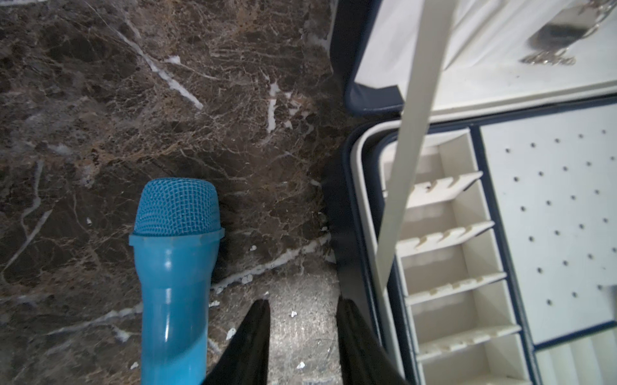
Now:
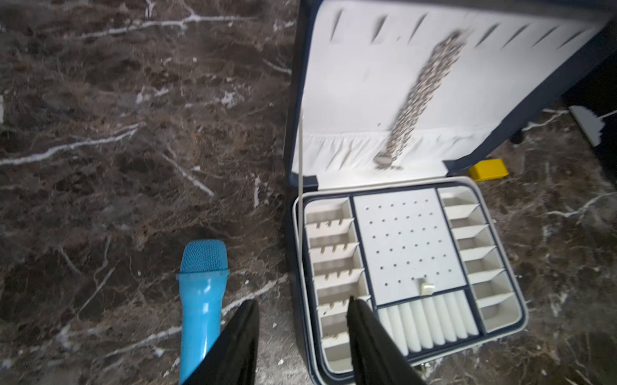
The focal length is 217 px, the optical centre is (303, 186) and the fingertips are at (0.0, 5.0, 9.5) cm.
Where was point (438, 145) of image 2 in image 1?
out of view
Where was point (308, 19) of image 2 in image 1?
out of view
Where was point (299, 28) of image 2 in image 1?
out of view
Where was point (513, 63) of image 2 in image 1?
out of view
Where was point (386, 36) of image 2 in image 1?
out of view
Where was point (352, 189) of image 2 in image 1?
[474, 111]
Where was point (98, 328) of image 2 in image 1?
[33, 296]
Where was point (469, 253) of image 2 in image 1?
out of view
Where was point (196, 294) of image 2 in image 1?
[157, 270]
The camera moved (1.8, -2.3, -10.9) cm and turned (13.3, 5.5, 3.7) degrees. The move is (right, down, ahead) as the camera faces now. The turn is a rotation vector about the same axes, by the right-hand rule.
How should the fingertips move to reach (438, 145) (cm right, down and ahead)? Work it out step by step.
Match in image 1: out of view, so can't triangulate
Estimated depth ≈ 24.6 cm
Right of the camera ≈ 15.4 cm
Down from the camera ≈ -4.4 cm
Offset = (right, down, depth) − fingertips = (15.4, -4.4, 24.6) − (0.0, 5.0, 9.5) = (15.4, -9.4, 15.1) cm
Is that point where the fingertips would close? no
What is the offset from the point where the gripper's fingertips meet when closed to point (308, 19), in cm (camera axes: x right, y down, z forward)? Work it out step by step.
Match in image 1: out of view, so can't triangulate
Estimated depth ≈ 11.3 cm
Right of the camera ≈ 0.3 cm
Down from the camera ≈ -8.2 cm
Offset = (right, down, depth) − fingertips = (0.3, -8.2, 11.3) − (0.0, 5.0, 9.5) = (0.3, -13.2, 1.8) cm
Is that point where the fingertips would close? no
